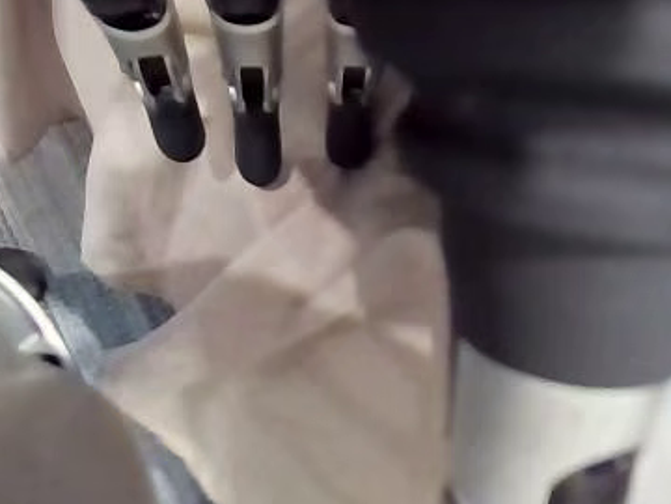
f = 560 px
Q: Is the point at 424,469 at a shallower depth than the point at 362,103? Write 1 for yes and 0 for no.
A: 1
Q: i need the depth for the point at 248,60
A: 13.3 cm.
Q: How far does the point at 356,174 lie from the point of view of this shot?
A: 15.4 cm.
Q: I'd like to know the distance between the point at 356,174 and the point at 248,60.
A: 4.1 cm.
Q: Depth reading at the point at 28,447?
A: 10.7 cm.
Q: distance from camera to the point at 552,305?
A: 6.2 cm.
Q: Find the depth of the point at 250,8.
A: 11.5 cm.
